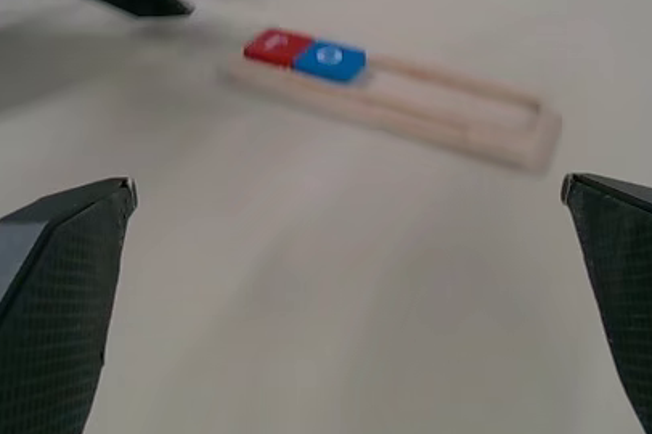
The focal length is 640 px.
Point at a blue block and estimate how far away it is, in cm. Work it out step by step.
Pixel: (328, 60)
Edges: (302, 54), (362, 69)
Size in pixels = √((362 − 302)² + (69 − 54)²) = 62 px
True size ≈ 3.5 cm
Distance = focal length × true size / size in pixels = 640 × 3.5 / 62 = 36.1 cm
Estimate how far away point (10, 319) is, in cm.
6.2
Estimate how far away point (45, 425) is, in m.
0.068
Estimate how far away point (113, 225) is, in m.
0.092
